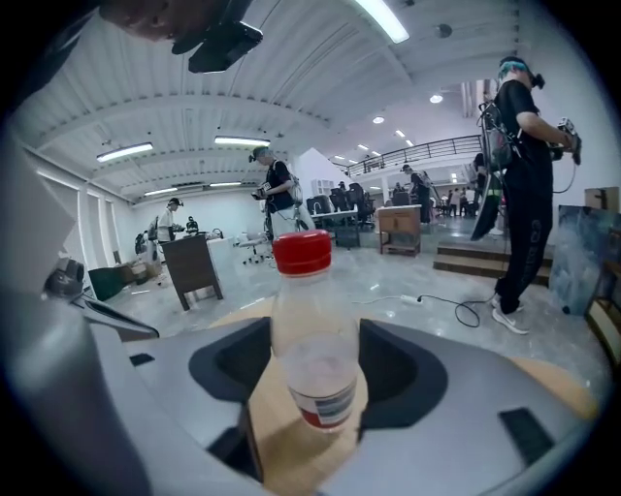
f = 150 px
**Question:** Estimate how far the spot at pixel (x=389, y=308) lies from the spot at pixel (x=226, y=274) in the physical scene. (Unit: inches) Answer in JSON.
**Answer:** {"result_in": 95.0}

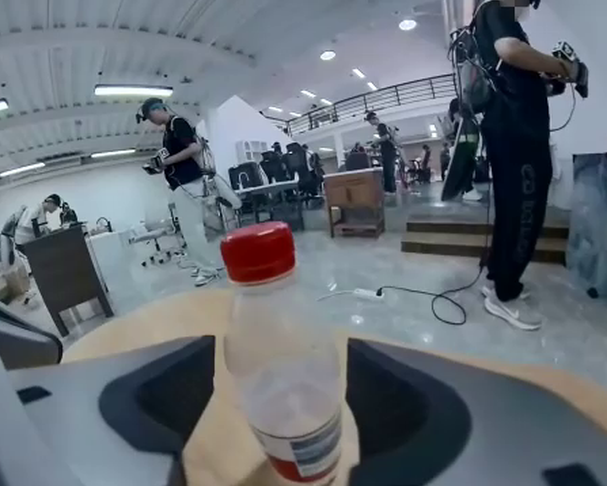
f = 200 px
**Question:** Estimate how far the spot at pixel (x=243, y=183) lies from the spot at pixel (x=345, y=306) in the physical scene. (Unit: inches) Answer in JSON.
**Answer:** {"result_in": 127.9}

